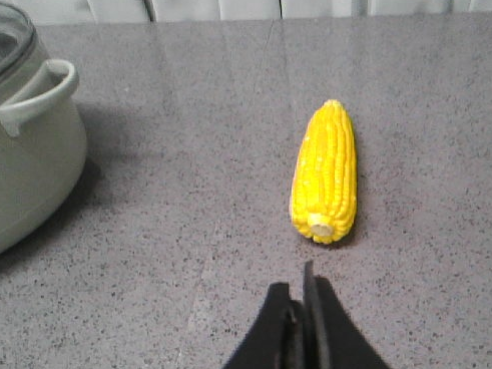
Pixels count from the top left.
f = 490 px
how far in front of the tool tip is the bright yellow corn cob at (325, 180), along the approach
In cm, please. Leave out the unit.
25.7

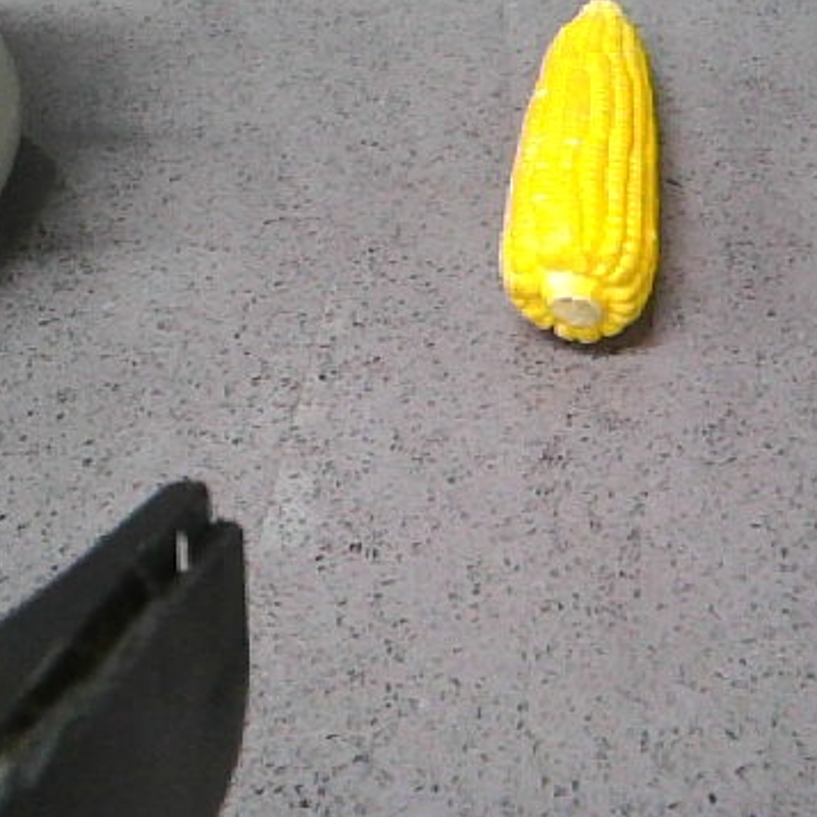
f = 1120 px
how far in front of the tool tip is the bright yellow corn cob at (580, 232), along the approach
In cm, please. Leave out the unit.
23.4

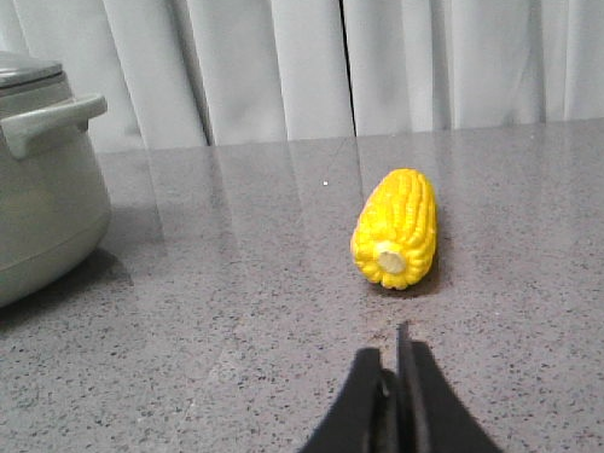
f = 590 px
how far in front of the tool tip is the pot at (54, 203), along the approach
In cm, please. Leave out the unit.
26.4

